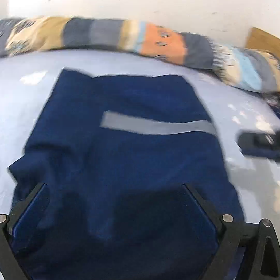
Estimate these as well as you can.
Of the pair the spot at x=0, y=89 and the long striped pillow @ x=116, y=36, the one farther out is the long striped pillow @ x=116, y=36.
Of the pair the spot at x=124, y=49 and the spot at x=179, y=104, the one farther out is the spot at x=124, y=49.
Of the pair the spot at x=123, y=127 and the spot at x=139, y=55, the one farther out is the spot at x=139, y=55.
